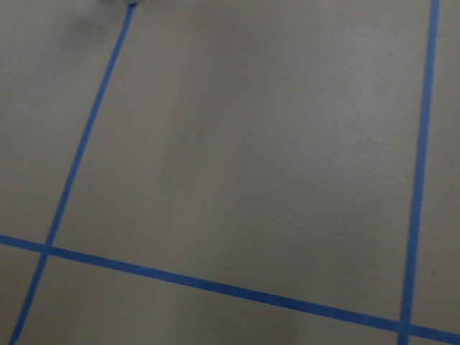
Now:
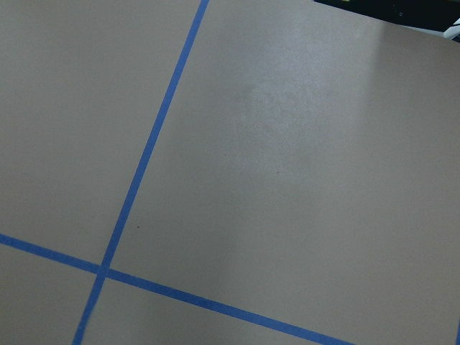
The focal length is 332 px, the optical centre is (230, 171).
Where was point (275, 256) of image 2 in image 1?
out of view
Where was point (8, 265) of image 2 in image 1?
[262, 324]
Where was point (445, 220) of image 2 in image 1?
out of view
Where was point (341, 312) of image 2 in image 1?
out of view
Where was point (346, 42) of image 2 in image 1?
out of view
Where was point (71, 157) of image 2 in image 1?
[302, 196]
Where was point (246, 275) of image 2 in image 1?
out of view
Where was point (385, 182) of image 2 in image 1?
out of view
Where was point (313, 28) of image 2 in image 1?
out of view
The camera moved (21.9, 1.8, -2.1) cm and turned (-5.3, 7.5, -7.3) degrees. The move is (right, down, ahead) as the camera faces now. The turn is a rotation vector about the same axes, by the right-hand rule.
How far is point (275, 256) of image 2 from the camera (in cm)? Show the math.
In image 1: out of view, so can't triangulate
Depth by eye ≈ 37.9 cm
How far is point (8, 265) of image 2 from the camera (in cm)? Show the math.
In image 1: (262, 324)
Lens distortion: small
With the camera's turn undone = (262, 324) rotated by (5.3, -7.5, 7.3) degrees = (201, 288)
Disparity in x = 201 - 8 = 193 px
Pixels from centre = 201 - 230 = -29 px
Depth = (focal length · move right - pixels from centre · move ahead) / disparity = (332 · 21.9 - (-29) · (-2.1)) / 193 = (7270.8 - 60.9) / 193 = 7209.9 / 193 = 37.4 cm
